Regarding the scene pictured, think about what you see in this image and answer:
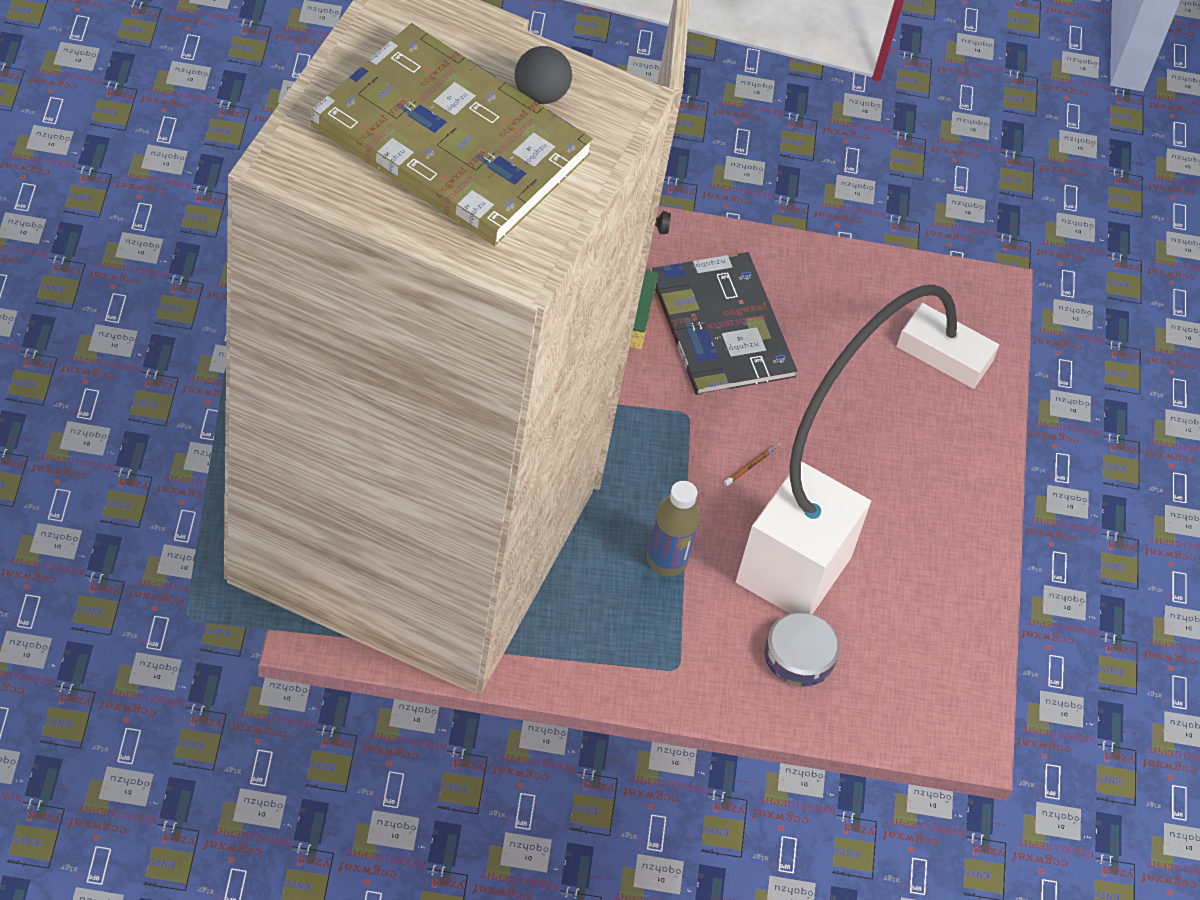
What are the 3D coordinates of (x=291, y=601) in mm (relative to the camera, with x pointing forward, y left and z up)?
(3199, 355, -174)

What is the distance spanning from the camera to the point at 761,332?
351.4 centimetres

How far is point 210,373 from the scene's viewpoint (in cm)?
443.3

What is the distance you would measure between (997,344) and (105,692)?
4.724 feet

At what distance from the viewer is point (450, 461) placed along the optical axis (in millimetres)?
2845

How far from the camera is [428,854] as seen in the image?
3.996m

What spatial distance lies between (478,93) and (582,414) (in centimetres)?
47.2

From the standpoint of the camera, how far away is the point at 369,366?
277.8cm

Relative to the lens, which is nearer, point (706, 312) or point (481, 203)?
point (481, 203)

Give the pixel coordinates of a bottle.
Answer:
[674,530]

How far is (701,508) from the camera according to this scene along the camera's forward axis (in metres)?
3.366

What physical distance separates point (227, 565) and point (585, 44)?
1977mm

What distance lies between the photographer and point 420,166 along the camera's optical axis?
264.7 cm

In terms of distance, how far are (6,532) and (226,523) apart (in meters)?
1.188

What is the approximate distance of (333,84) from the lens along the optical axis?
2.725 meters

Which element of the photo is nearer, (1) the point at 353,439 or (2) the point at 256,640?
(1) the point at 353,439

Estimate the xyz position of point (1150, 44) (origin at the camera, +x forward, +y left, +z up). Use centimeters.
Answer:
(492.6, -97.5, 71.8)

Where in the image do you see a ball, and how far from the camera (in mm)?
[543, 74], 2698 mm

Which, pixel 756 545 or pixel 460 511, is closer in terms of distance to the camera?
pixel 460 511
